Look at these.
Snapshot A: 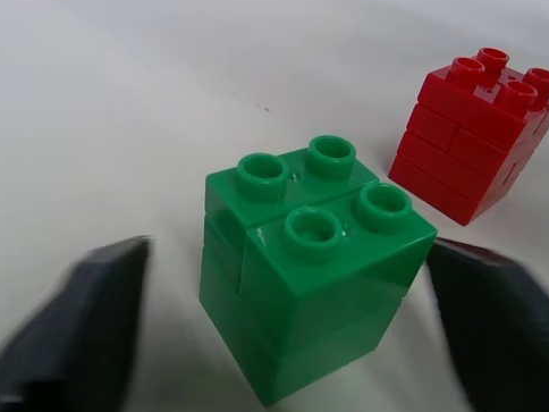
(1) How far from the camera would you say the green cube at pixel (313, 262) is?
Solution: About 75 mm
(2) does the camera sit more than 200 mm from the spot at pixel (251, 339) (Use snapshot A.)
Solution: No
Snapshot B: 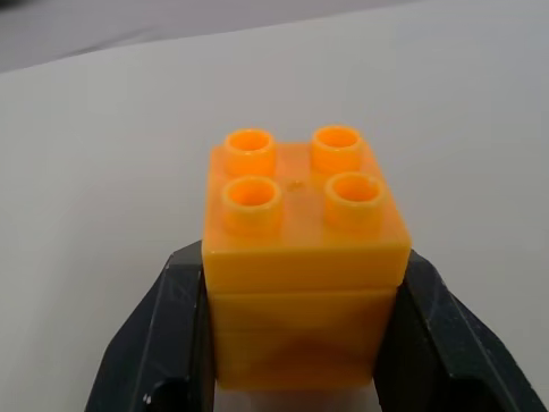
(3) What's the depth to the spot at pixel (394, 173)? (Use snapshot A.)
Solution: About 157 mm
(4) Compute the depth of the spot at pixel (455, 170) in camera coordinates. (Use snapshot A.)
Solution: About 141 mm
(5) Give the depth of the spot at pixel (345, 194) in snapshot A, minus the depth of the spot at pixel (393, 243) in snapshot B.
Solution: 23 mm
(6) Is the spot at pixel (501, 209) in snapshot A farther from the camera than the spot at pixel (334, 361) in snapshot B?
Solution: Yes
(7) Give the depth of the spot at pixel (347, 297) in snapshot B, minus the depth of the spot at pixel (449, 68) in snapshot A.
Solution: -69 mm
